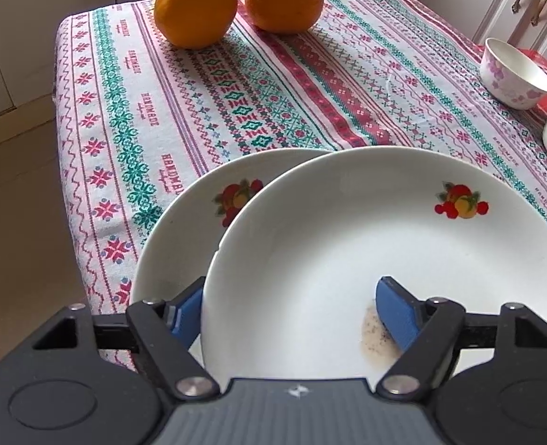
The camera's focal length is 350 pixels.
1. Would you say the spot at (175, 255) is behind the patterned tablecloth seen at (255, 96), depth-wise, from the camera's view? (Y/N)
N
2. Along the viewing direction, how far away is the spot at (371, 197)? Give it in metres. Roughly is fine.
0.17 m
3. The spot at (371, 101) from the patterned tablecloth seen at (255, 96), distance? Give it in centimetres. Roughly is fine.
11 cm
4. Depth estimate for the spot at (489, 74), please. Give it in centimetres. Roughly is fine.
34 cm
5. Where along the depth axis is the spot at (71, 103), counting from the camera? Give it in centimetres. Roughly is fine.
24 cm
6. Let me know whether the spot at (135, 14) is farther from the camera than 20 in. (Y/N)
N
